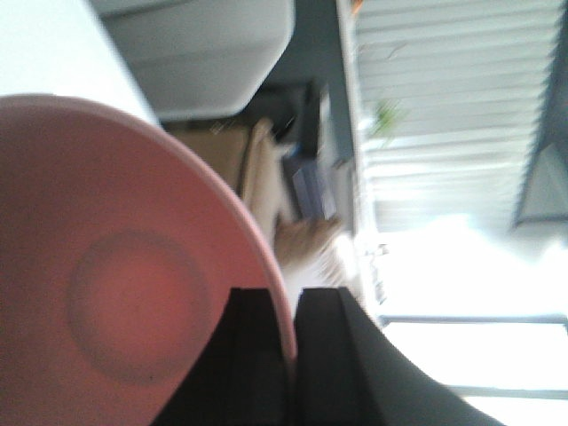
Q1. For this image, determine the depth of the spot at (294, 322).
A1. Around 9.8 cm.

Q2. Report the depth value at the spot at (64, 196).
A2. Around 14.8 cm.

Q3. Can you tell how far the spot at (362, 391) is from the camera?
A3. Around 7.5 cm.

